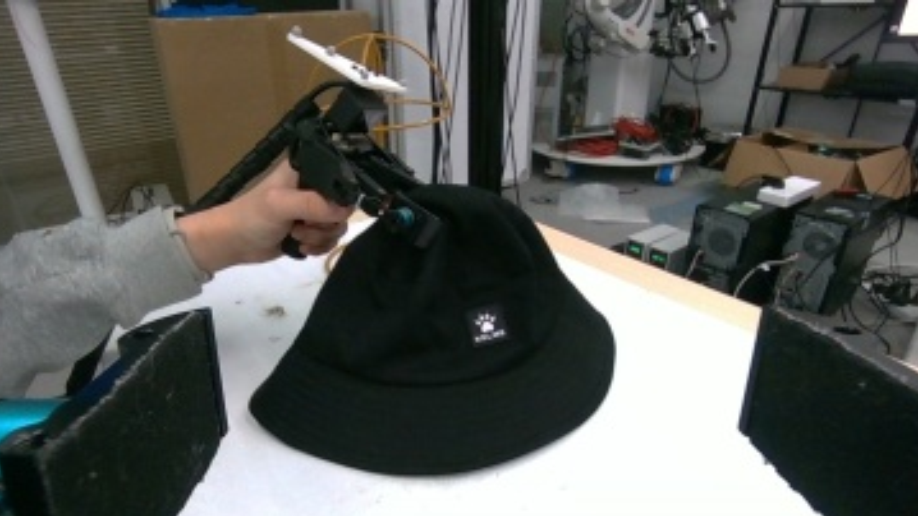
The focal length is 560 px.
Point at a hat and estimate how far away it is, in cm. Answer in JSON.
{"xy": [443, 371], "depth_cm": 42.2}
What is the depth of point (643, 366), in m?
0.485
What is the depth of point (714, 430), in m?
0.413
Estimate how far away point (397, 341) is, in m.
0.416
